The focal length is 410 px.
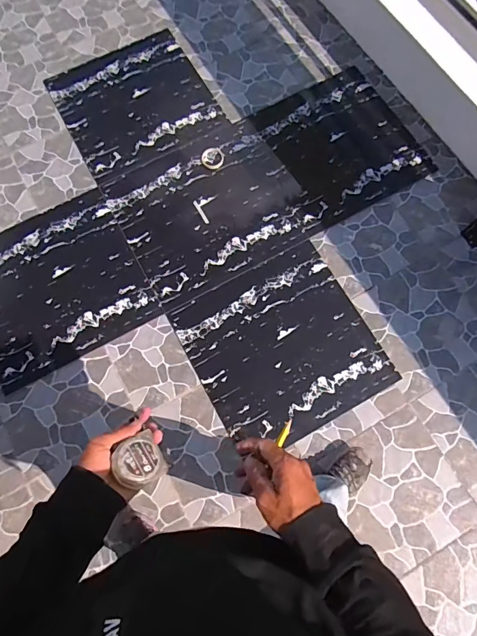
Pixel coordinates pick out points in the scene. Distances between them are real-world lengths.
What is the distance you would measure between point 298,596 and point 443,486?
109.6 centimetres

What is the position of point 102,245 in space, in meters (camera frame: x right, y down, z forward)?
(-0.499, -0.266, 1.489)

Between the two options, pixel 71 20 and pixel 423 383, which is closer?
pixel 423 383

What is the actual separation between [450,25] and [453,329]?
3.749 feet

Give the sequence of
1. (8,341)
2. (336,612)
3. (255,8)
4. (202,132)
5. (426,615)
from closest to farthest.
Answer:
1. (336,612)
2. (426,615)
3. (8,341)
4. (202,132)
5. (255,8)

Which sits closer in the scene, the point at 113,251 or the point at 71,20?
the point at 113,251

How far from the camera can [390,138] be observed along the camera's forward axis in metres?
1.615

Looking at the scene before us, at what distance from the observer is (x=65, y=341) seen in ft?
4.588

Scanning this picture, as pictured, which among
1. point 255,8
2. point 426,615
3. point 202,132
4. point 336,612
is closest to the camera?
point 336,612

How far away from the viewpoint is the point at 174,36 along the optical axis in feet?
5.696

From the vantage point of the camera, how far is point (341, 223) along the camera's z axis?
152.1 centimetres

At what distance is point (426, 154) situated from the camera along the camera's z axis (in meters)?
1.590

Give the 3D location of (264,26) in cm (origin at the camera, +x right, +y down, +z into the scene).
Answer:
(11.5, -127.8, 177.6)

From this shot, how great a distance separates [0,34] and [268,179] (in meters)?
1.338

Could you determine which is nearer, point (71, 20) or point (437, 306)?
point (437, 306)

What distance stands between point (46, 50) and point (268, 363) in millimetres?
1626

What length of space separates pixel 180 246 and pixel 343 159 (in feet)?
2.367

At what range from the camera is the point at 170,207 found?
1.540 metres

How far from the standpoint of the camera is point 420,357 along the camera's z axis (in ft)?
4.564

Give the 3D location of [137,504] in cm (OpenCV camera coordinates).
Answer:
(-30.5, 56.5, 123.1)

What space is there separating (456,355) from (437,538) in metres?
0.580

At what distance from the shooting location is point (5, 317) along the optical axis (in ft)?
4.664

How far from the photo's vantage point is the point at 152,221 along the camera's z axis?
151.5 centimetres
